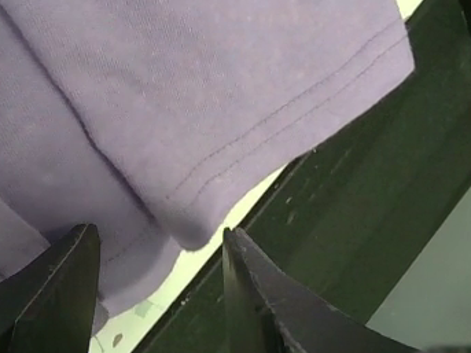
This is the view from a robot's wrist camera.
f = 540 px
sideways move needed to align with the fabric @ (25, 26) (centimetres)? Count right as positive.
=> -2.9
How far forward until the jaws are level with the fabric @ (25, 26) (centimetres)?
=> 2.1
